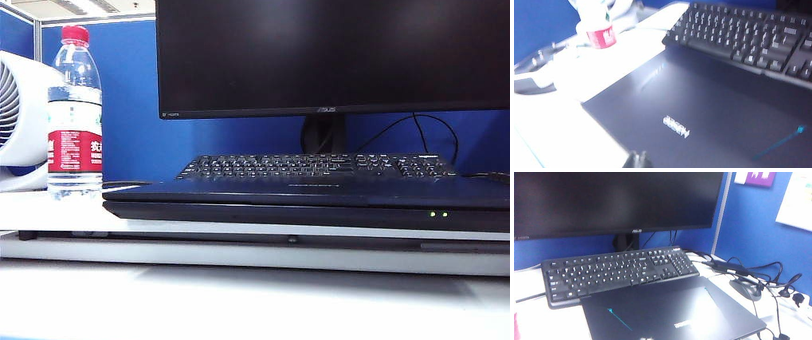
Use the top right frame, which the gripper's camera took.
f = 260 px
- what sideways move puts the gripper in line with the lid near (724, 129)? Report lengths in cm. Format: JSON Count right as positive.
- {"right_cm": 8.7}
- Looking at this photo, what's the depth of the lid near (724, 129)? Report lengths in cm. Format: JSON
- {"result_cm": 35.4}
